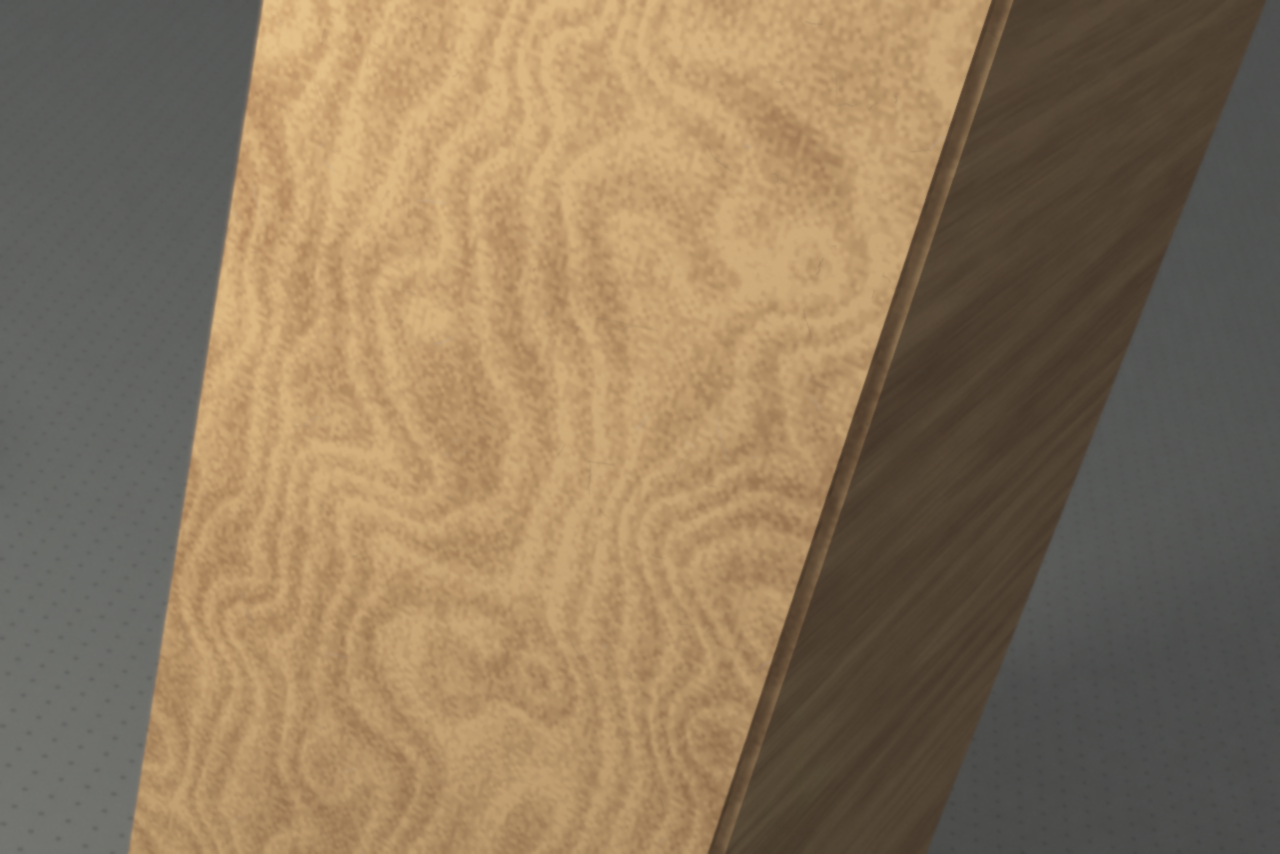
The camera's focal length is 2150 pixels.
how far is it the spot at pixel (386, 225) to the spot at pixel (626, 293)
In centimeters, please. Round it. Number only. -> 7
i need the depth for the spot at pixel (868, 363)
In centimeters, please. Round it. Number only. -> 49
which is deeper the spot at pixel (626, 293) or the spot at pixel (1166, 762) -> spot at pixel (1166, 762)
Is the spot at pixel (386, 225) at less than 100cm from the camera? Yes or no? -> Yes.
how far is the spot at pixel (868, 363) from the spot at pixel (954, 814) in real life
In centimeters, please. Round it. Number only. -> 64
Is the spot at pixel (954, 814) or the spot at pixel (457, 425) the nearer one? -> spot at pixel (457, 425)
